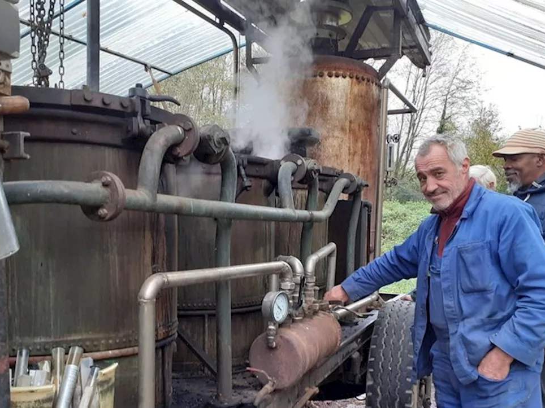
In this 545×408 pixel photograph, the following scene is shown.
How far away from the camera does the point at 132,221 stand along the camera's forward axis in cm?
214

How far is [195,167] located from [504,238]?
156 cm

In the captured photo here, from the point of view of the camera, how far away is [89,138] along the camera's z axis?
2.01 m

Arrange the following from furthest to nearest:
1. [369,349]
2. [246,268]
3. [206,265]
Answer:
1. [369,349]
2. [206,265]
3. [246,268]

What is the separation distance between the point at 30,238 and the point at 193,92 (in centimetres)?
1735

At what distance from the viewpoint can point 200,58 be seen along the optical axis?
1034 centimetres

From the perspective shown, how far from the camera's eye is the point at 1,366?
1516mm

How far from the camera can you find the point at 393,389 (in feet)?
12.0

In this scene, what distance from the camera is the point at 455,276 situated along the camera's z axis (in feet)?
8.30

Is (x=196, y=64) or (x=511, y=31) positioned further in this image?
(x=196, y=64)

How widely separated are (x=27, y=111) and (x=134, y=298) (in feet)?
2.63

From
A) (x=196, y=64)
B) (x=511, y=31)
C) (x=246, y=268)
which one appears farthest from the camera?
(x=196, y=64)

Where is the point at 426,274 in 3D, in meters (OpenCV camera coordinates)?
(0.78, 0.36, 2.75)

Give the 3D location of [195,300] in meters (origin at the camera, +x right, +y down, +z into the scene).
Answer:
(-0.43, 0.54, 3.03)

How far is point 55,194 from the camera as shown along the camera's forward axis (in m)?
1.52

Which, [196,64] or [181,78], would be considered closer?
[196,64]

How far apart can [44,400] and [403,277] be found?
2104 mm

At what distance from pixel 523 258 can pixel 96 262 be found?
5.80ft

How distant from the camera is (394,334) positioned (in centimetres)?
387

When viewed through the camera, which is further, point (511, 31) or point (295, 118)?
point (511, 31)

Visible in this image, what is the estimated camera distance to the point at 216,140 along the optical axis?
2.31 meters

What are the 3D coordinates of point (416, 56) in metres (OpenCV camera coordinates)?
(2.52, -2.59, 9.56)

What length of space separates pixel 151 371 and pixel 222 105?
17.4 m
